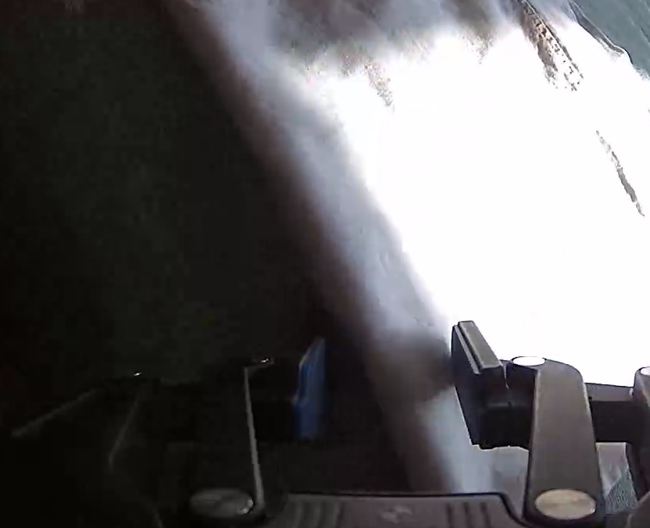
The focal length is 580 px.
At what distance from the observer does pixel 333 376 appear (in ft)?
0.514

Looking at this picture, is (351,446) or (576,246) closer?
(351,446)

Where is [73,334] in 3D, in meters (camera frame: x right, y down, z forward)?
(-0.070, 0.021, 0.151)

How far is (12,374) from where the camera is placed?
140 mm

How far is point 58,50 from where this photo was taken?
0.171m

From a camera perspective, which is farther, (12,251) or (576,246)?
(576,246)

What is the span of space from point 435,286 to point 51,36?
0.490 feet

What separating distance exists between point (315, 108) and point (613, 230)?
14.4 centimetres

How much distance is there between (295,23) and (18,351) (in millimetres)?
142

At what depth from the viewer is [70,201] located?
16.1 cm

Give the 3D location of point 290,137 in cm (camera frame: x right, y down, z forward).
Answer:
(-1.1, -3.8, 17.5)

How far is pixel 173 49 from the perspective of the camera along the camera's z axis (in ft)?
0.607

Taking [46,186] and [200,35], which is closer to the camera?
[46,186]

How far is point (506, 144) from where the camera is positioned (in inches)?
8.75

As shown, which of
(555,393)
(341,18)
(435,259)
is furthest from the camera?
(341,18)

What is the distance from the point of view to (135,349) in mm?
157

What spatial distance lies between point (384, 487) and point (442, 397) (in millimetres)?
30

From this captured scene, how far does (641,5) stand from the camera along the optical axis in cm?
39.5

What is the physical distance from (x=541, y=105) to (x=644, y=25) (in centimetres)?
23.2

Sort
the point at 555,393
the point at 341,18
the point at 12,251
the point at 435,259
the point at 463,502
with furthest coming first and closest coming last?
the point at 341,18 > the point at 435,259 > the point at 12,251 > the point at 555,393 > the point at 463,502

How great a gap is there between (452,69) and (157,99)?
0.118 m

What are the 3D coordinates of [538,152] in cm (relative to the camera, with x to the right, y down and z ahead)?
(8.9, -4.6, 22.9)

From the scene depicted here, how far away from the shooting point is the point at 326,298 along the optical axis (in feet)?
0.547
